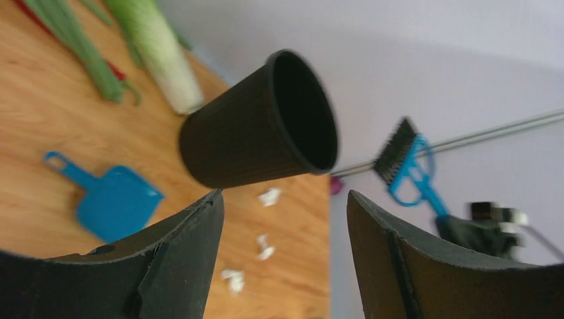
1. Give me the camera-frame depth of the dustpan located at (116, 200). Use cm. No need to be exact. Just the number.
47
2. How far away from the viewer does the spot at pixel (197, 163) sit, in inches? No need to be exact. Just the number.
23
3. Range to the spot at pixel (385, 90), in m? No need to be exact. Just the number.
0.80
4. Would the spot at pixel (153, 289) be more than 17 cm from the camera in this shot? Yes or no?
no
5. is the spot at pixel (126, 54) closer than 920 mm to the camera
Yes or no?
yes
